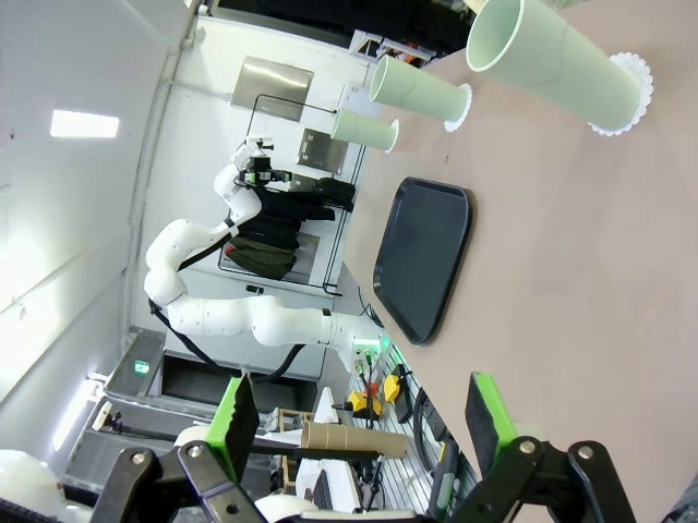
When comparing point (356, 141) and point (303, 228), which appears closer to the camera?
point (356, 141)

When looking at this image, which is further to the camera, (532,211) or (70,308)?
(70,308)

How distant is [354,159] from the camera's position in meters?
4.353

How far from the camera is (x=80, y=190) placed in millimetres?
2635

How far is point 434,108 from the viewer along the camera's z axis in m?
0.648

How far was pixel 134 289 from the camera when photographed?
437.5cm

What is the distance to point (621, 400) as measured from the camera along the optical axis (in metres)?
0.262

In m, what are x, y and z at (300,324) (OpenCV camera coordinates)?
(-0.144, 0.151, 1.101)

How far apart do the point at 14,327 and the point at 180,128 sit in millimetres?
2864

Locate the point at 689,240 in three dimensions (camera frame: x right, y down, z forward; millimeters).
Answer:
(261, -24, 223)

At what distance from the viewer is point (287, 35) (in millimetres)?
3856

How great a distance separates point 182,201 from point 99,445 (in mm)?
2789

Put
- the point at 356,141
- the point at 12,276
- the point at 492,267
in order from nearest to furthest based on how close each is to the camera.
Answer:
the point at 492,267, the point at 356,141, the point at 12,276

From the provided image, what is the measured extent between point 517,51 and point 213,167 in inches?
172.01

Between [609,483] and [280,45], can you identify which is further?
[280,45]

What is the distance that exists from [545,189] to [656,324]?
0.707 ft

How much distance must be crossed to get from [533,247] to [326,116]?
13.627ft

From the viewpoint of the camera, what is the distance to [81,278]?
9.435 ft

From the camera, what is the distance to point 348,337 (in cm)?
113.5

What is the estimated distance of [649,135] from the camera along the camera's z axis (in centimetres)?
26.9

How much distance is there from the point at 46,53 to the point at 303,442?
2640 mm

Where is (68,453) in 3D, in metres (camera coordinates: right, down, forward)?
(-2.695, 1.743, 2.769)

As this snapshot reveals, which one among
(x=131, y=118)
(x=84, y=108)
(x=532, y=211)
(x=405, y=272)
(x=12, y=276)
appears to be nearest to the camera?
(x=532, y=211)
